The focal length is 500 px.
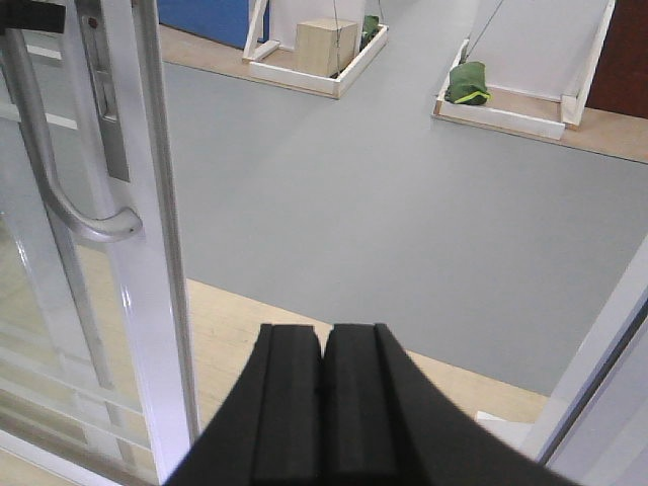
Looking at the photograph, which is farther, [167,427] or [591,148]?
[591,148]

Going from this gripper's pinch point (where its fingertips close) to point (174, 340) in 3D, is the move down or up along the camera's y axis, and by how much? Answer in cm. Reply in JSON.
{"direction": "down", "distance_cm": 11.4}

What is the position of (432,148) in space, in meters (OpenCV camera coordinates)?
(0.518, -0.369, 2.372)

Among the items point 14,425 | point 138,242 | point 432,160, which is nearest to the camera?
point 138,242

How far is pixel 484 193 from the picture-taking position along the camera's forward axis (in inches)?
82.15

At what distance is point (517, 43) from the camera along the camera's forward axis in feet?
9.24

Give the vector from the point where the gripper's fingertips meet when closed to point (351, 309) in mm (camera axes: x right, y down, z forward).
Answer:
(87, 217, 1379)

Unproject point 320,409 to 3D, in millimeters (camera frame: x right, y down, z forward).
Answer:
(0, 26, 70)

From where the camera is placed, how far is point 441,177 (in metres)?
2.16

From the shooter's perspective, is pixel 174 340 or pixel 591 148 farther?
pixel 591 148

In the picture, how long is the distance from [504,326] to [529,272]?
0.30m

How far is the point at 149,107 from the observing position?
0.43 m

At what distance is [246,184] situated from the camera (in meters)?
1.99

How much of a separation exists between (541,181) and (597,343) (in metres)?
1.90

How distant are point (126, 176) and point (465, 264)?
1408 mm

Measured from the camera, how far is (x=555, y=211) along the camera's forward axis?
6.640 ft

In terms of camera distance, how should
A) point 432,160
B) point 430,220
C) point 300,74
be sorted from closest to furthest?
1. point 430,220
2. point 432,160
3. point 300,74

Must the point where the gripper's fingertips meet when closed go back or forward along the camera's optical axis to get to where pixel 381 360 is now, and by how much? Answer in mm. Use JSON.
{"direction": "back", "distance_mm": 26}

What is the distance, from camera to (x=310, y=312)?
147.3cm

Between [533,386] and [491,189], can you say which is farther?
[491,189]

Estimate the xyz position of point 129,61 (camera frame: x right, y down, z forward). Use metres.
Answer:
(-0.154, -0.132, 0.404)

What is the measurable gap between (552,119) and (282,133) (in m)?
1.43

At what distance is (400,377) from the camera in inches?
3.48

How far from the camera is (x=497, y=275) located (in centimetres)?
167.6

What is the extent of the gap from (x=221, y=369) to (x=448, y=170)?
4.532ft

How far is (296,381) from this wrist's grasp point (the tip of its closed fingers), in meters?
0.03

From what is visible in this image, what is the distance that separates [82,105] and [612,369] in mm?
501
